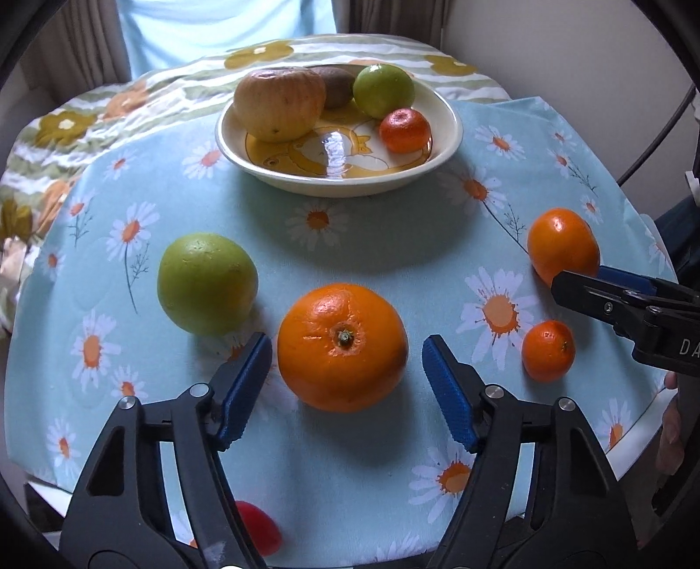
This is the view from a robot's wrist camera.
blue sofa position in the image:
not in view
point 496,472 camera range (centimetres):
4.1
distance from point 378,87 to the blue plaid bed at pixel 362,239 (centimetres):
no blue plaid bed in view
